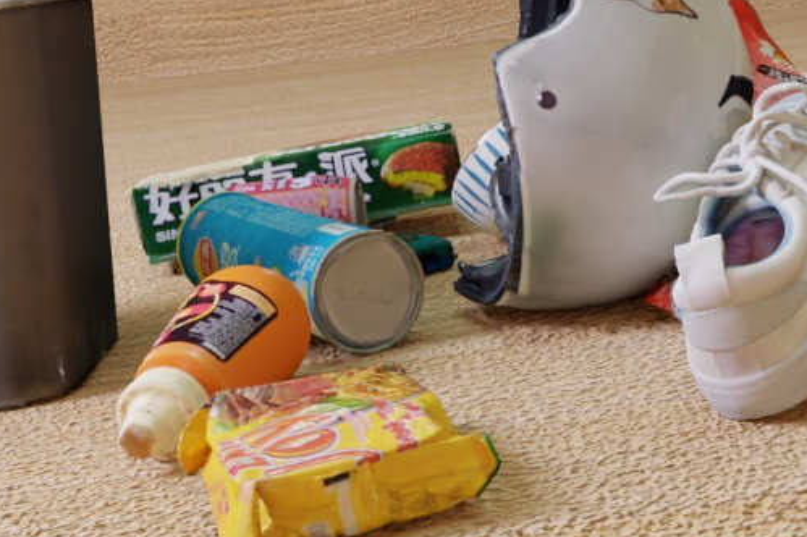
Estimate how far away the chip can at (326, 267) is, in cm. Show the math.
Edge pixels: (188, 214), (418, 313)
Physical span across the line of sight ≈ 15.1 cm
Span in the image = sqrt((418 - 188)^2 + (313 - 214)^2) = 250 px
Focal length ≈ 1480 px
Distance = focal length * physical span / span in the image = 1480 * 15.1 / 250 = 89.4 cm
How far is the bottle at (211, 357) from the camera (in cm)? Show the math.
Edge pixels: (118, 431), (302, 297)
Physical span across the line of sight ≈ 11.1 cm
Span in the image = sqrt((302 - 118)^2 + (431 - 297)^2) = 228 px
Distance = focal length * physical span / span in the image = 1480 * 11.1 / 228 = 72.1 cm
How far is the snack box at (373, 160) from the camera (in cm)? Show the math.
Edge pixels: (138, 221), (460, 160)
Physical span across the line of sight ≈ 25.0 cm
Span in the image = sqrt((460 - 138)^2 + (221 - 160)^2) = 328 px
Distance = focal length * physical span / span in the image = 1480 * 25.0 / 328 = 112.8 cm
